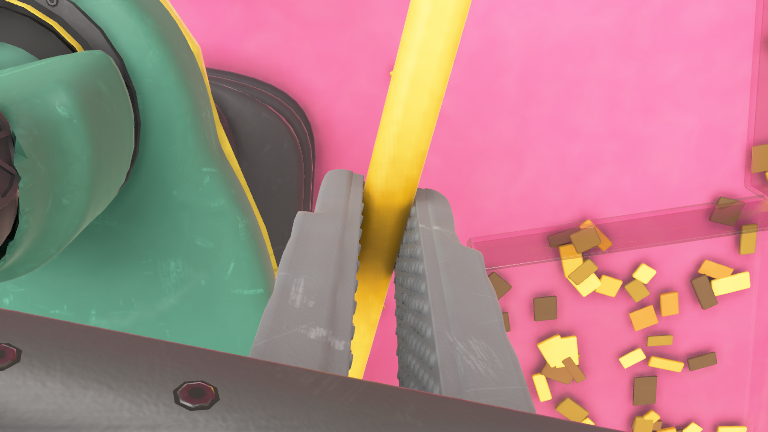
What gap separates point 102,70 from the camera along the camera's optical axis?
280mm

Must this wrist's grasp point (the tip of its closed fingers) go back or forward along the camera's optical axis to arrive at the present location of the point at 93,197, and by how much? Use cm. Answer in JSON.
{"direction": "forward", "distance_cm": 8.4}

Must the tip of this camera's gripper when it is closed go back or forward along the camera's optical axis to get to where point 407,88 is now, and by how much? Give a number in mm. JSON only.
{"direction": "back", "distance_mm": 32}

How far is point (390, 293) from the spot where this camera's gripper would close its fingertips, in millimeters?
661

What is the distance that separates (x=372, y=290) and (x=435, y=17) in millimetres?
77

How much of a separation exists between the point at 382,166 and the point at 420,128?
1.4 cm

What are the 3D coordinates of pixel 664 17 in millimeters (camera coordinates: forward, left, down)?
(703, -316, -224)

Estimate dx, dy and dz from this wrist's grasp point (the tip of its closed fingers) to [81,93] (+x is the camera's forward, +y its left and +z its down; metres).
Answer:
(0.070, 0.123, -0.050)

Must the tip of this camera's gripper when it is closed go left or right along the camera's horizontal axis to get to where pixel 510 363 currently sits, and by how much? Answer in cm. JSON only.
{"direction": "right", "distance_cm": 2.3}

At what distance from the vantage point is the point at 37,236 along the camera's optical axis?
0.258 m

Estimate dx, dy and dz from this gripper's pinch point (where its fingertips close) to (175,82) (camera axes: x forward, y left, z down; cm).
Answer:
(12.5, 10.3, -6.7)

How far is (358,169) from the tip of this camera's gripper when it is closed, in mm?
588

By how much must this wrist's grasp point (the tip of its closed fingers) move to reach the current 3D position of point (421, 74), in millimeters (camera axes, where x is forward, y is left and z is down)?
(-34, -11, -35)

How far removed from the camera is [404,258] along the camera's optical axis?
16.7 cm

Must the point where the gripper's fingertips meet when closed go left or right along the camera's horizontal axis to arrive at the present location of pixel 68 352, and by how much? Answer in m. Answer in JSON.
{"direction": "left", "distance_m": 0.033}

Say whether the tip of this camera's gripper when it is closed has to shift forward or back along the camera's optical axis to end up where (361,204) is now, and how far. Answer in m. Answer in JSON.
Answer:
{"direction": "back", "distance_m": 0.027}

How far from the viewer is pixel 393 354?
2.874 ft

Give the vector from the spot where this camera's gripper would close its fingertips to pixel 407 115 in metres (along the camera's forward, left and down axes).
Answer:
(-0.029, -0.007, -0.025)

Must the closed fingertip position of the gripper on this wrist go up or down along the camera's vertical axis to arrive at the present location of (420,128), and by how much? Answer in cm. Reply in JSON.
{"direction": "up", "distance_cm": 2.2}
